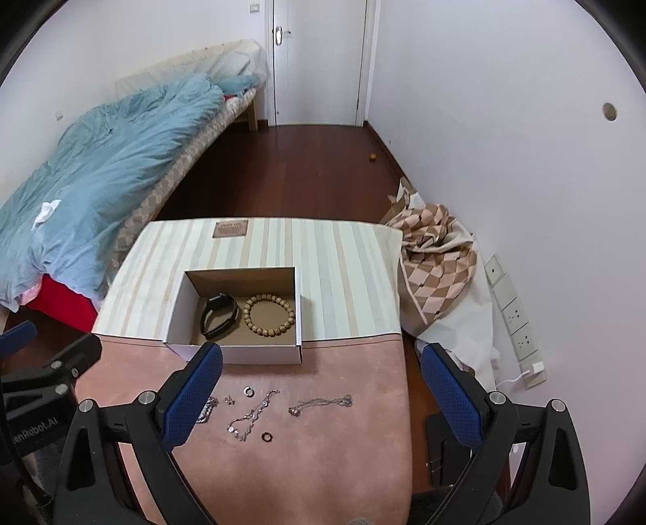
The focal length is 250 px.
Input: How far into the scene is the spot at (x=119, y=372), counting from the camera?
(A) 467 millimetres
(B) 288 millimetres
Output: B
Input: How far into the scene is the spot at (x=491, y=415), counting from the camera?
(A) 105 millimetres
(B) 56 millimetres
Output: B
Input: How far into the scene is the spot at (x=361, y=124), counting from the camera?
(A) 2143 millimetres
(B) 4218 millimetres
Output: A
Input: How far into the scene is the spot at (x=345, y=388), counting from the camera?
(A) 65 millimetres
(B) 185 millimetres
(C) 109 millimetres
(D) 312 millimetres
Output: D
